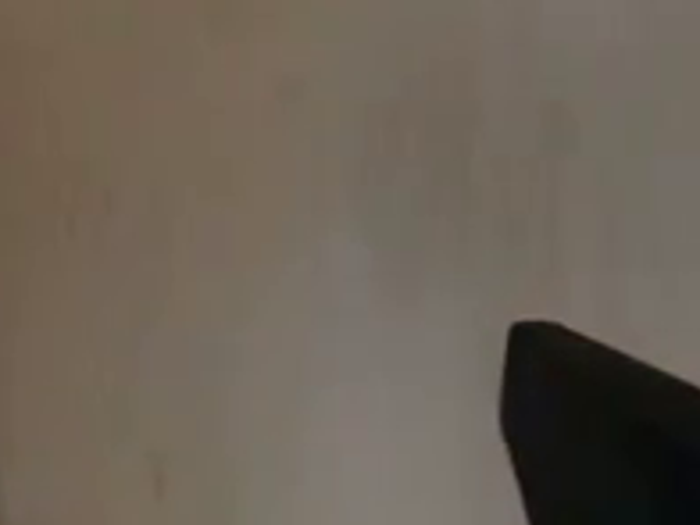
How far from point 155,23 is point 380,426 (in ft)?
0.193

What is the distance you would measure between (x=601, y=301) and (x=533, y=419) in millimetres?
50

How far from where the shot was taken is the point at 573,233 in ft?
0.491

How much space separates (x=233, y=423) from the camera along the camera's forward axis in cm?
15.0

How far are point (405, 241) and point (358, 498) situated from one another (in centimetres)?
3.5

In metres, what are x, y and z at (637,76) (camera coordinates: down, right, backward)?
(-0.022, 0.034, -0.145)

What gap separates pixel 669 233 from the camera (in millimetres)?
151

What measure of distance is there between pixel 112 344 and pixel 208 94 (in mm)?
34

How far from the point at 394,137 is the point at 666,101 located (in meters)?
0.033

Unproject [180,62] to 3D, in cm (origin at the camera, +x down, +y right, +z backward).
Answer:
(-2.4, -2.0, -13.6)

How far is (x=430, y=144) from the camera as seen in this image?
0.472 ft

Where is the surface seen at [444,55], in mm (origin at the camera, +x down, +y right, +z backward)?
(-25, 11, -141)

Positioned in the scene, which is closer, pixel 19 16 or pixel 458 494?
pixel 19 16

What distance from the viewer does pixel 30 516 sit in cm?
15.0

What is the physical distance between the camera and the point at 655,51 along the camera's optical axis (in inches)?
5.69

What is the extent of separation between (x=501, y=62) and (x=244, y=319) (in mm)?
44

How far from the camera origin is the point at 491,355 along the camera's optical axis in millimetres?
153

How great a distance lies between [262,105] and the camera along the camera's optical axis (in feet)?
0.457

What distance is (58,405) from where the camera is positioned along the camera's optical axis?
146 mm
